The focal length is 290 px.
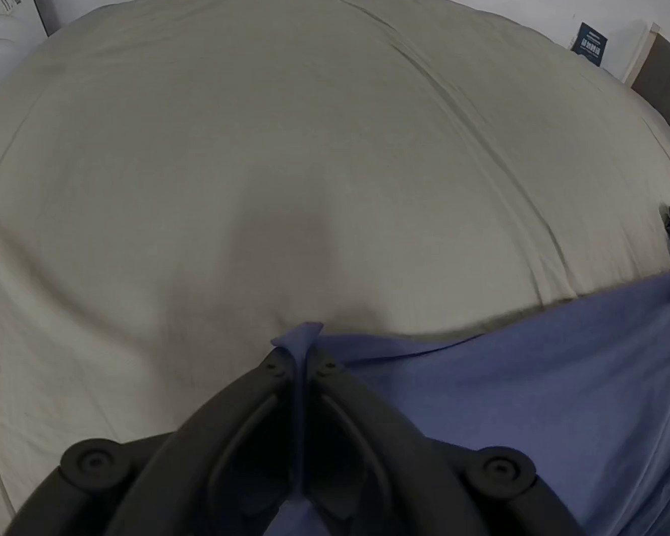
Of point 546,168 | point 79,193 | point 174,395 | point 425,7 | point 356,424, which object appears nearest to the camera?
point 356,424

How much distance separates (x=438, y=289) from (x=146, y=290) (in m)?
0.135

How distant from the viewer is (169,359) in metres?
0.102

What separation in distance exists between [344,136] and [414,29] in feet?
0.946

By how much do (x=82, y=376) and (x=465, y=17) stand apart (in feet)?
2.434

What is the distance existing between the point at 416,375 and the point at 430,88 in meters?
0.223

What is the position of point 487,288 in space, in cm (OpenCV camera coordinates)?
(7.7, 1.2, 13.2)

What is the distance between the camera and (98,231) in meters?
0.119

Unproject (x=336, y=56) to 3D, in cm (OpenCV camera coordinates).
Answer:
(0.7, -19.6, 21.8)

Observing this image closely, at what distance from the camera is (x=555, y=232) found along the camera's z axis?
0.154m

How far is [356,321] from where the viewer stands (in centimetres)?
11.9

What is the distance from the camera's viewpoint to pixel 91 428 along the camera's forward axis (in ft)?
0.269

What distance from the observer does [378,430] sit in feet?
0.218

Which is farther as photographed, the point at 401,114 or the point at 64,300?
the point at 401,114

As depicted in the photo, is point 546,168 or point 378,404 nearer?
point 378,404

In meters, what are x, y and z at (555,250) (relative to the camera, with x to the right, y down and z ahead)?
(0.140, -0.006, 0.148)

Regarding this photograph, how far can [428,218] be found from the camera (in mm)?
145

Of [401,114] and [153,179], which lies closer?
[153,179]

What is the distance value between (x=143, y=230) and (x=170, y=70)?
7.30 inches

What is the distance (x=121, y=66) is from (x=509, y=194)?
387mm

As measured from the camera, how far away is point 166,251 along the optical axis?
121mm

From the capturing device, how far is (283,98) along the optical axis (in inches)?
7.00

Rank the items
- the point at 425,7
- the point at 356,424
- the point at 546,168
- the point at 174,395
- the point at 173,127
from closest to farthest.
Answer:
the point at 356,424, the point at 174,395, the point at 173,127, the point at 546,168, the point at 425,7
